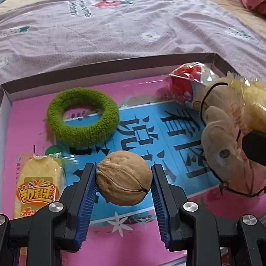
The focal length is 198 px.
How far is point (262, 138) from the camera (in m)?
0.09
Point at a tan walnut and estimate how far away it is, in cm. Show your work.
Position in the image: (124, 178)
Opposite edges: (96, 178), (152, 178)
Size in pixels = 152 − 96 = 56 px
Physical size ≈ 3.1 cm
Depth = focal length × physical size ÷ size in pixels = 198 × 3.1 ÷ 56 = 11.0 cm
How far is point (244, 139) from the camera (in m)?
0.10
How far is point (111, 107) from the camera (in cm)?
19.4
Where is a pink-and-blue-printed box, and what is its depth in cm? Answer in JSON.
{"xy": [1, 104], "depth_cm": 19.9}
